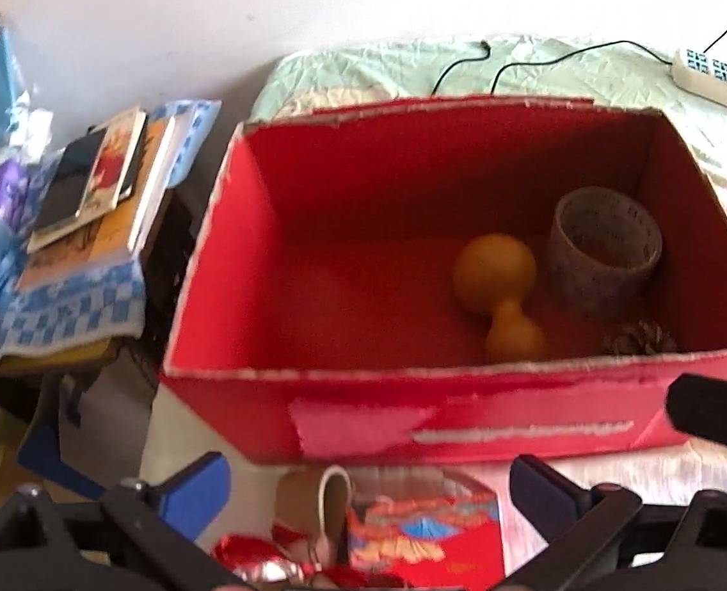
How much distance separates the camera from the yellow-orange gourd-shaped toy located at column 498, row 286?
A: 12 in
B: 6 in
A
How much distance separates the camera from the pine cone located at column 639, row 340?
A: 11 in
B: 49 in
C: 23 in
A
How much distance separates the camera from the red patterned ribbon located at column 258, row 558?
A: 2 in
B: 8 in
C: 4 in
B
